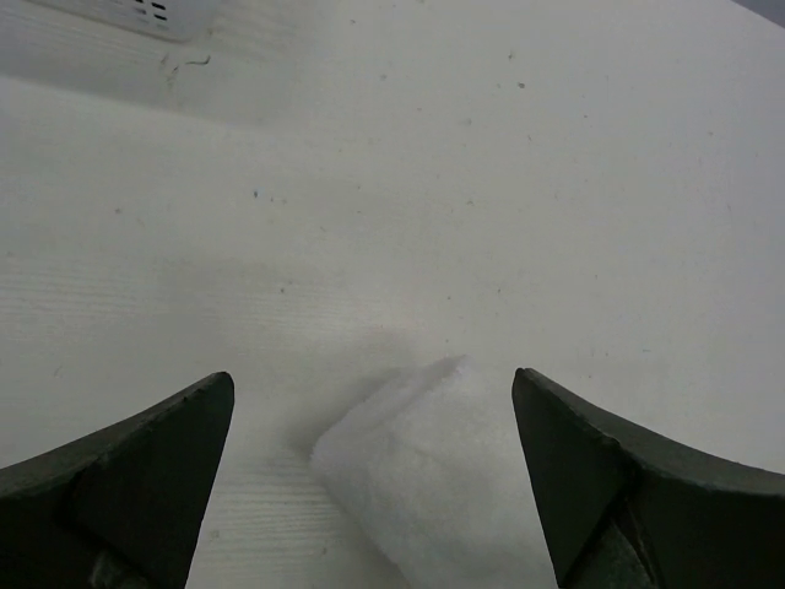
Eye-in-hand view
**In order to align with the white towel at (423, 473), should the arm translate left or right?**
right

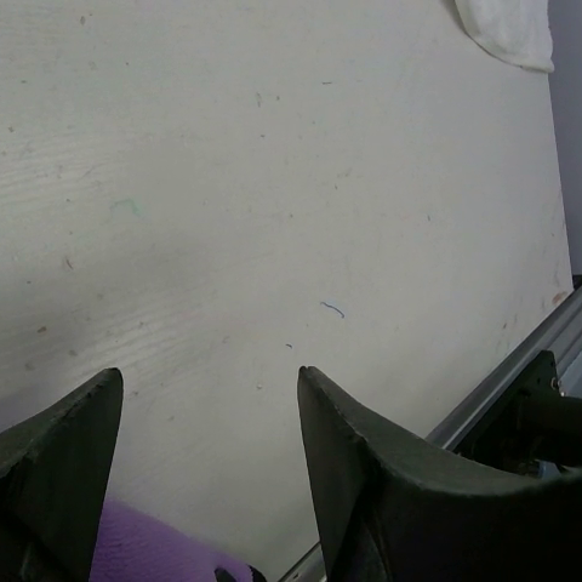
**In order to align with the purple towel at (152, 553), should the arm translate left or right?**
left

